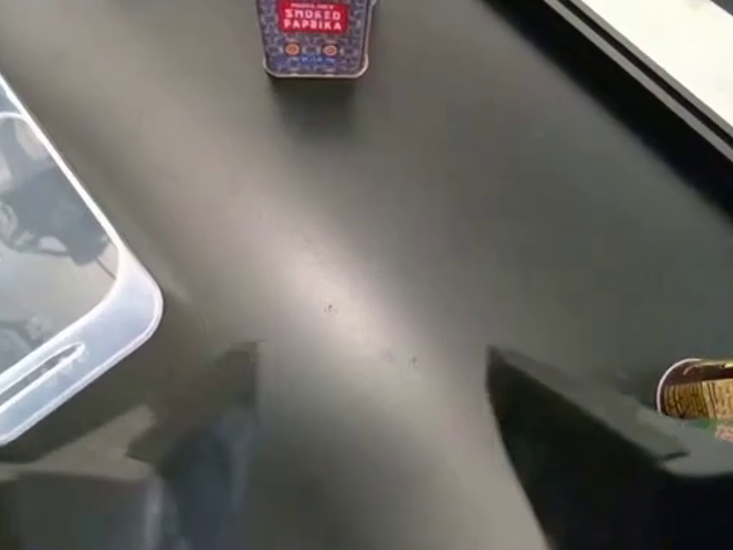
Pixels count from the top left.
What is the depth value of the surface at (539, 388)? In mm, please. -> The z-distance from the camera to the surface at (539, 388) is 87 millimetres.
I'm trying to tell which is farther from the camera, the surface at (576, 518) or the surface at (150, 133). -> Measured from the camera, the farther of the surface at (576, 518) and the surface at (150, 133) is the surface at (150, 133).
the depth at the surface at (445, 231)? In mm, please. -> The depth of the surface at (445, 231) is 300 millimetres.
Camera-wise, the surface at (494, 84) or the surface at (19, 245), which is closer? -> Checking the surface at (494, 84) against the surface at (19, 245), the one with less depth is the surface at (19, 245).
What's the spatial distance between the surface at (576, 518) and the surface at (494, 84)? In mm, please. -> Between the surface at (576, 518) and the surface at (494, 84), the distance is 306 millimetres.
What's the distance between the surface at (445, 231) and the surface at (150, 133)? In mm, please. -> A straight line from the surface at (445, 231) to the surface at (150, 133) would be 191 millimetres long.
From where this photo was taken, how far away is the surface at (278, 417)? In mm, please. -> The photo places the surface at (278, 417) at a depth of 260 millimetres.
